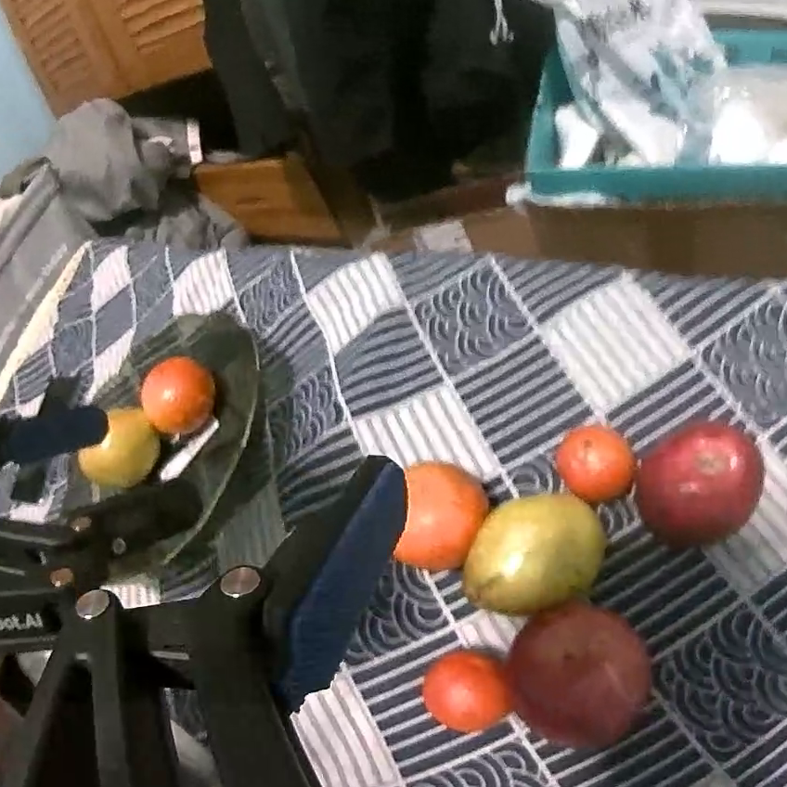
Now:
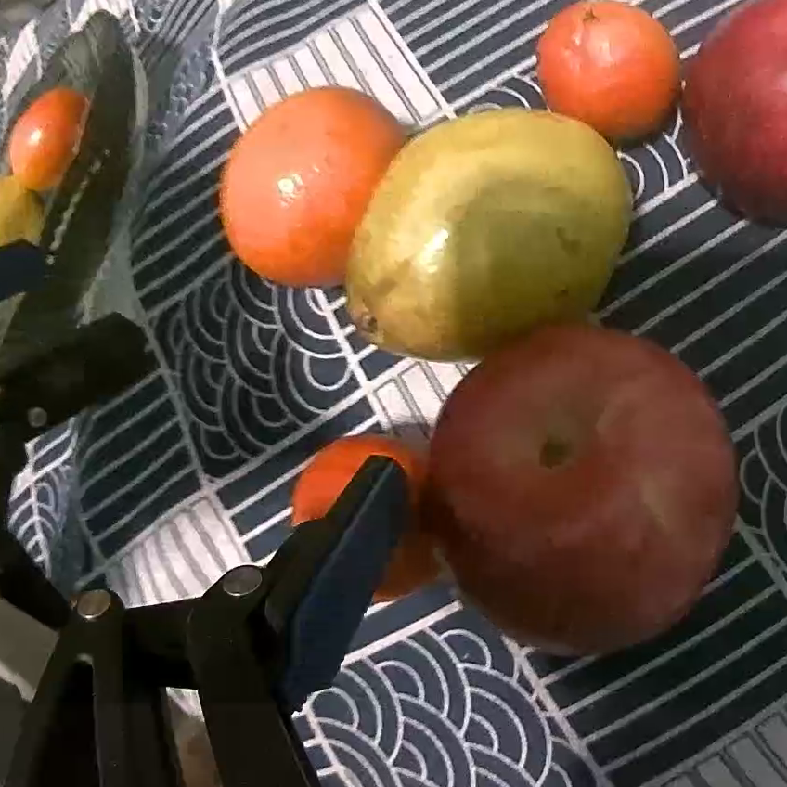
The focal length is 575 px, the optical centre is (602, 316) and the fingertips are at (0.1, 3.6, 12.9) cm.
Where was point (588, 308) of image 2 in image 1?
[584, 592]
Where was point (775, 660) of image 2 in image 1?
[682, 769]
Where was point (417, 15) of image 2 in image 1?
[479, 399]
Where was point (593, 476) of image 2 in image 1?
[585, 666]
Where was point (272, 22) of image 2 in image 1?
[381, 383]
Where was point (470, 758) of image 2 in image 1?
out of view
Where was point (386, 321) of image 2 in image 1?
[488, 598]
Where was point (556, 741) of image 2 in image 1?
out of view
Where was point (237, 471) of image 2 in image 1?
[366, 664]
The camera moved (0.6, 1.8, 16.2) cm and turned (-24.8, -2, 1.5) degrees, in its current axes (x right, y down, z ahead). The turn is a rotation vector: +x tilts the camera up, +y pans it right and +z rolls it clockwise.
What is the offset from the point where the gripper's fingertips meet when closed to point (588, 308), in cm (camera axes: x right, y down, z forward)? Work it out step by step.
Match in image 1: (584, 592)
Lens distortion: too large to triangulate
Depth ≈ 14.1 cm
Right of the camera = (x − centre x) × depth / focal length = (588 − 602) × 14.1 / 575 = -0.3 cm
Down from the camera = (y − centre y) × depth / focal length = (308 − 316) × 14.1 / 575 = -0.2 cm
From the fingertips = (right, down, depth) − fingertips = (-0.3, -0.2, 14.1) − (0.1, 3.6, 12.9) = (-0.4, -3.8, 1.2) cm
Between the fingers? no
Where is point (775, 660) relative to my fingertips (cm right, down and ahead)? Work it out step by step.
Match in image 1: (682, 769)
Lens distortion: too large to triangulate
Depth ≈ 13.4 cm
Right of the camera ≈ 4.8 cm
Down from the camera ≈ 9.6 cm
From the fingertips = (right, down, depth) − fingertips = (4.8, 9.6, 13.4) − (0.1, 3.6, 12.9) = (4.7, 6.0, 0.5) cm
Between the fingers? no
